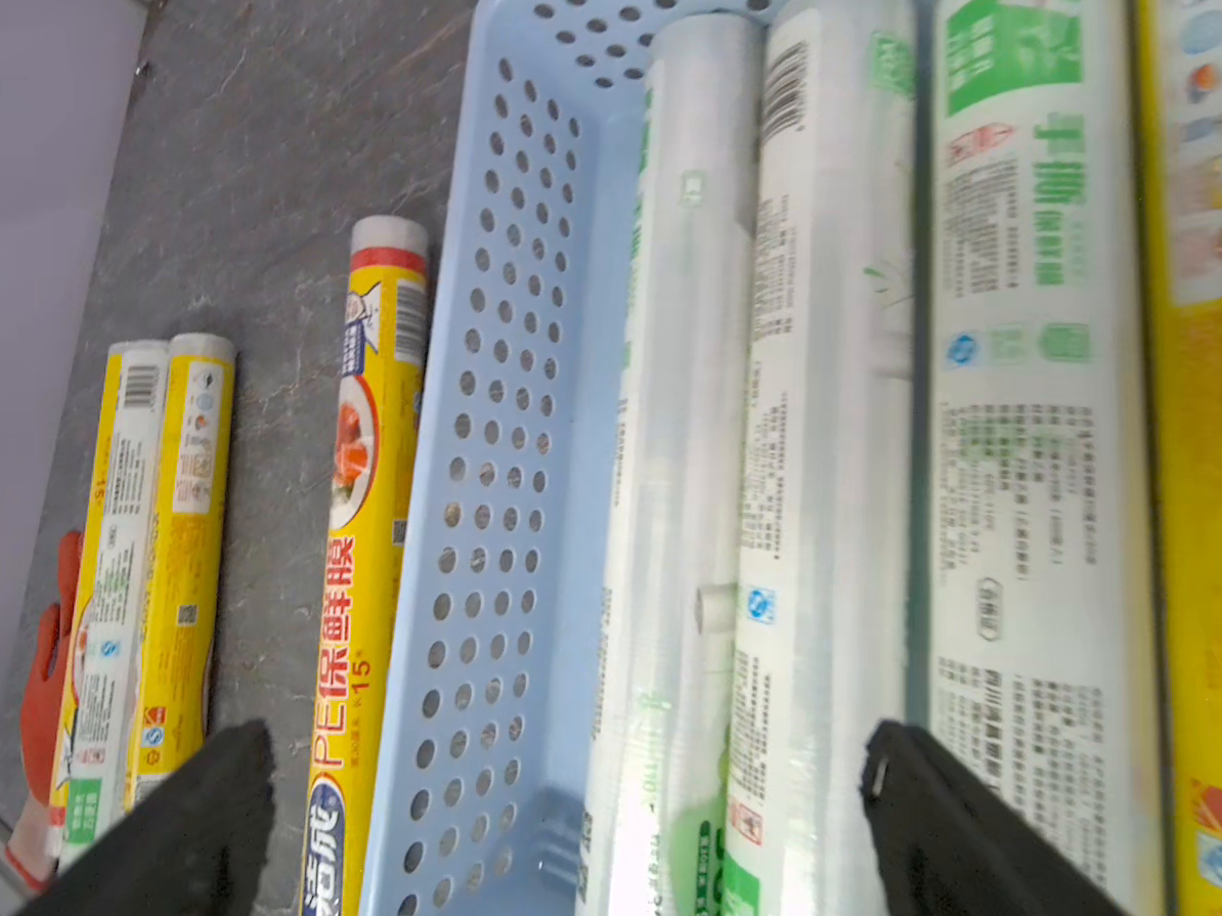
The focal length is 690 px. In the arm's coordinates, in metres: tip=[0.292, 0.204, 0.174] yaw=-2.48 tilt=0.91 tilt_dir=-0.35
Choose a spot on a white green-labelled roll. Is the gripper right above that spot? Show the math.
White green-labelled roll: pixel (650, 852)
Where the gripper would land: (798, 687)
Offset right in the picture ≈ -0.047 m
Offset up in the picture ≈ -0.046 m
Picture right, in the arm's axes = (cos(yaw), sin(yaw)) = (cos(-2.48), sin(-2.48)) = (-0.789, -0.614)
Picture up, in the arm's axes = (-sin(yaw), cos(yaw)) = (0.614, -0.789)
Move = offset right · picture right + offset up · picture up = -0.047 · (-0.789, -0.614) + (-0.046) · (0.614, -0.789) = (0.009, 0.065) m
Target = tip + move = (0.292, 0.204) + (0.009, 0.065) = (0.301, 0.269) m
Distance to move = √(0.009² + 0.065²) = 0.066 m
Lined up (within 0.02 m)? 0.066 ≥ 0.02, so no
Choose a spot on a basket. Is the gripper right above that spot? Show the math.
Basket: pixel (472, 852)
Where the gripper would land: (798, 687)
Offset right in the picture ≈ -0.123 m
Offset up in the picture ≈ -0.062 m
Picture right, in the arm's axes = (cos(yaw), sin(yaw)) = (cos(-2.48), sin(-2.48)) = (-0.789, -0.614)
Picture up, in the arm's axes = (-sin(yaw), cos(yaw)) = (0.614, -0.789)
Move = offset right · picture right + offset up · picture up = -0.123 · (-0.789, -0.614) + (-0.062) · (0.614, -0.789) = (0.059, 0.124) m
Target = tip + move = (0.292, 0.204) + (0.059, 0.124) = (0.351, 0.328) m
Distance to move = √(0.059² + 0.124²) = 0.137 m
Lined up (within 0.02 m)? 0.137 ≥ 0.02, so no
